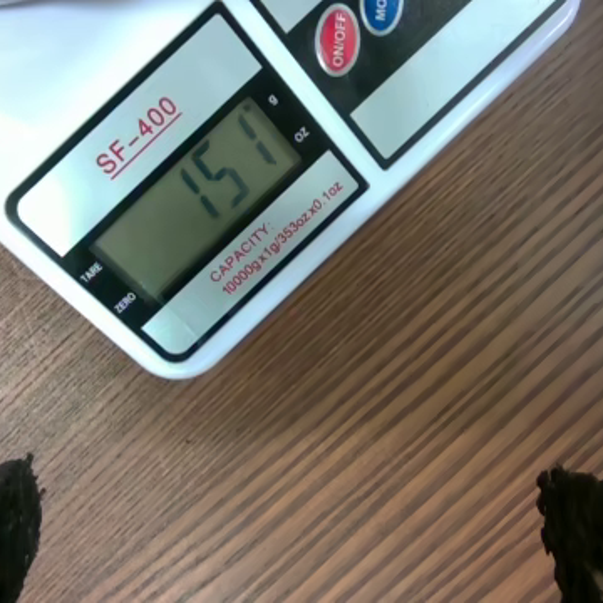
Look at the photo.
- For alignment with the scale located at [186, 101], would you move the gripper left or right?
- Measured against the claw, the scale located at [186, 101] lies left.
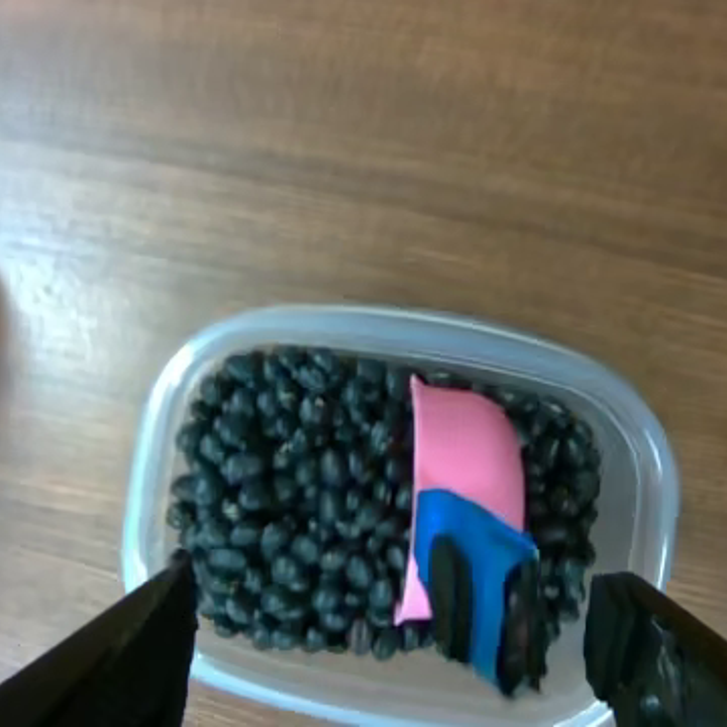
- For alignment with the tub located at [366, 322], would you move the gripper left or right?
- Measured against the claw, the tub located at [366, 322] lies left.
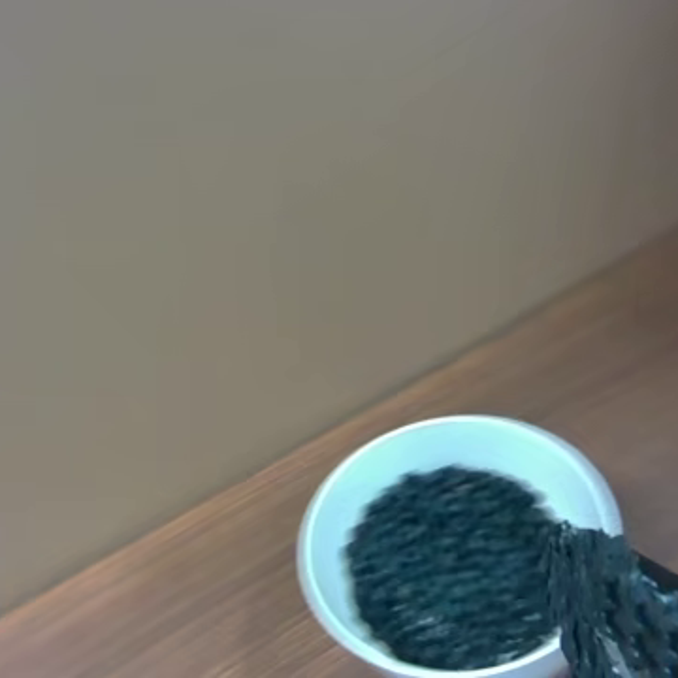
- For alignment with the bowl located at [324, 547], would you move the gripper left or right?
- Measured against the claw, the bowl located at [324, 547] lies right.
